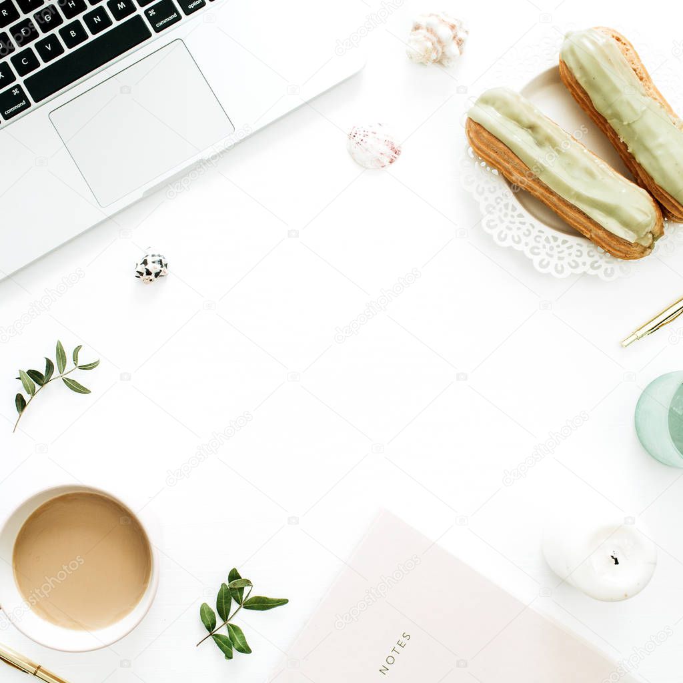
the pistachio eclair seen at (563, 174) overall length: 15.2cm
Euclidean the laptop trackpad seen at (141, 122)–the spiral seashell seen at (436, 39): 21.2cm
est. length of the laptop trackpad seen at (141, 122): 10.4cm
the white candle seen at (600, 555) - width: 5.6cm
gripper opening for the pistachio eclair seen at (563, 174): 4.6cm
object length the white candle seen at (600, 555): 7.9cm
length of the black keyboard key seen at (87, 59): 8.7cm
